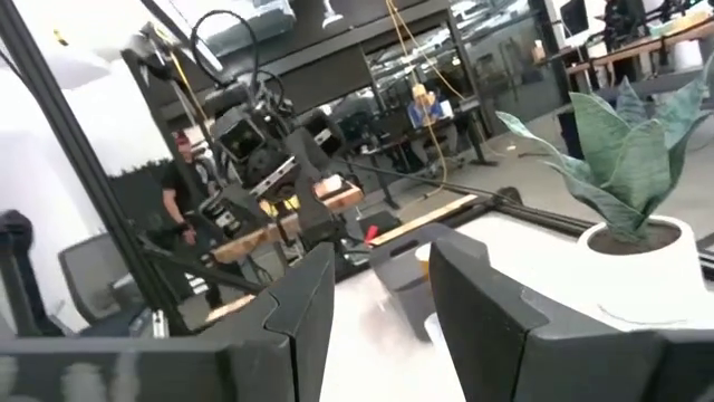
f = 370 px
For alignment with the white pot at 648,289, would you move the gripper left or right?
Confirmed: right.
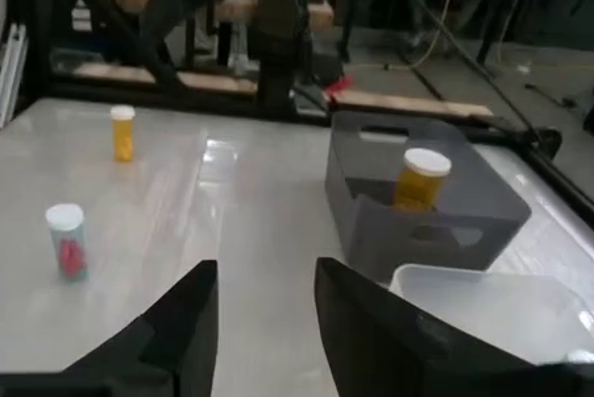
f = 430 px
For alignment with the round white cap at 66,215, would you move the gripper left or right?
Confirmed: left.
